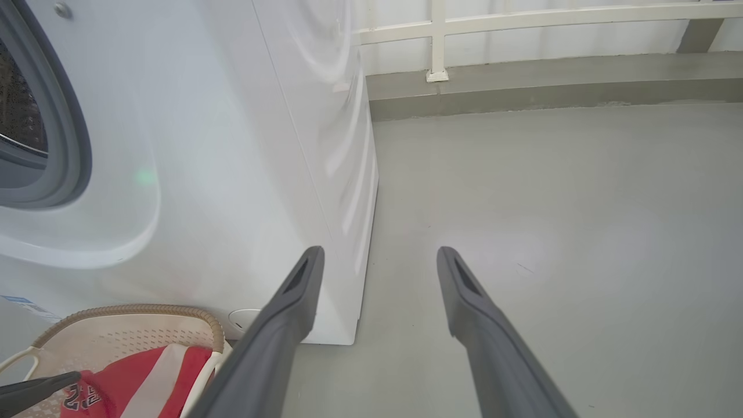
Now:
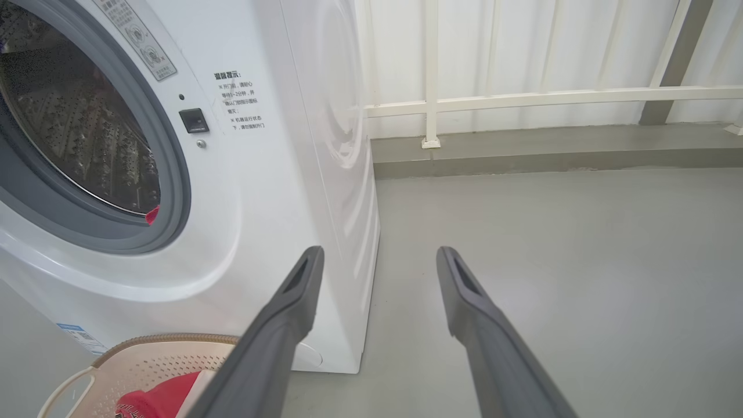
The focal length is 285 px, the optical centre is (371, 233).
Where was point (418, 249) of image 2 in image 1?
[423, 198]
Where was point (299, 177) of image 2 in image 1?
[226, 53]
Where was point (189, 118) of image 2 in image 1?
out of view
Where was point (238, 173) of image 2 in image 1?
[125, 54]
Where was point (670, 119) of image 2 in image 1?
[713, 47]
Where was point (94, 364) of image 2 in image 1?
[35, 344]
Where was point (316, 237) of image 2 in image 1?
[273, 167]
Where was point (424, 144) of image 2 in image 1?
[429, 76]
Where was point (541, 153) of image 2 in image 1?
[566, 84]
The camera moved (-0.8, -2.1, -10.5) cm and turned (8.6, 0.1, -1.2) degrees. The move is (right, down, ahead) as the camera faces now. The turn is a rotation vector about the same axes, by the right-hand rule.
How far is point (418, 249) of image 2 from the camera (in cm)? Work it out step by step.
In image 1: (423, 198)
Lens distortion: small
With the camera's turn undone = (423, 198) rotated by (-8.6, -0.1, 1.2) degrees = (422, 242)
Parallax in y = 242 - 249 = -7 px, too small to triangulate
Estimated depth: about 76.4 cm
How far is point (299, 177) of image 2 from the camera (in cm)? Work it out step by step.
In image 1: (226, 53)
Lens distortion: small
With the camera's turn undone = (226, 53) rotated by (-8.6, -0.1, 1.2) degrees = (240, 105)
Parallax in y = 105 - 177 = -72 px
Pixels from centre = 105 - 233 = -128 px
Depth = (focal length * move down - pixels from centre * move ahead) / parallax = (285 * (-2.1) - (-128) * (-10.5)) / (-72) = (-598.5 - 1344) / (-72) = -1942.5 / (-72) = 27.0 cm
